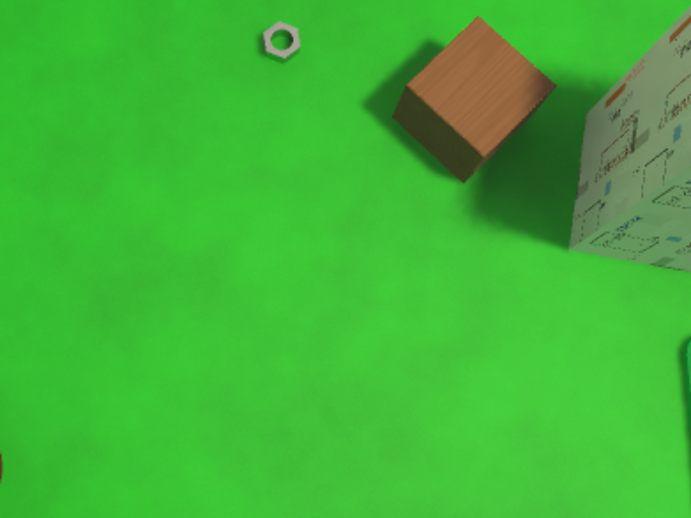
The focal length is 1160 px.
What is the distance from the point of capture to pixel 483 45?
0.509 meters

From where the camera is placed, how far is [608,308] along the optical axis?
1.768ft

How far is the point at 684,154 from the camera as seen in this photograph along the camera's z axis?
0.412 meters

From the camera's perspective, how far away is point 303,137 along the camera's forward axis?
0.541m

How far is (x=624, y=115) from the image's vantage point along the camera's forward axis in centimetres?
49.2

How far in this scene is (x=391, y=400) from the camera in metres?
0.521

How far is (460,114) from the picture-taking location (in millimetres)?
502

